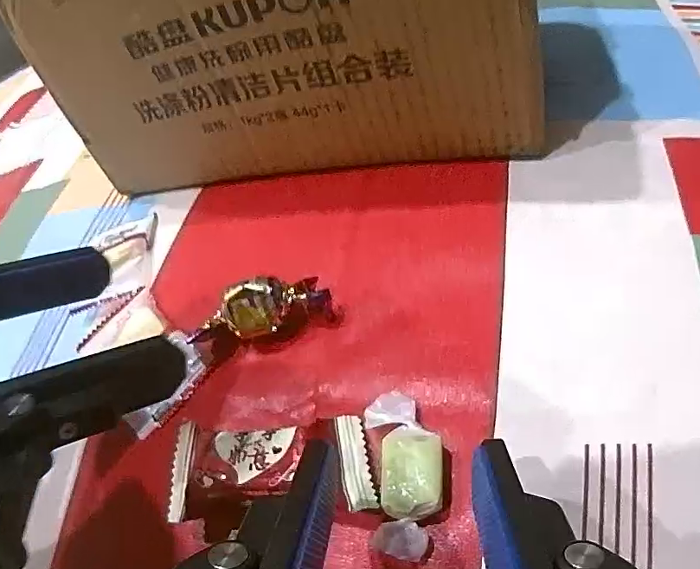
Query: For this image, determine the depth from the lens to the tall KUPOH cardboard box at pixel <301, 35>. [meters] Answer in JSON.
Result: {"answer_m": 0.188}
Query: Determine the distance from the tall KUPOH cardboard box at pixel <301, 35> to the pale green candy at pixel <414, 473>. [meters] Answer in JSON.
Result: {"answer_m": 0.159}
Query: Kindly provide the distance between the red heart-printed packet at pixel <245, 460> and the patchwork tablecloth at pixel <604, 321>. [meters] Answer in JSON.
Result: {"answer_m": 0.121}
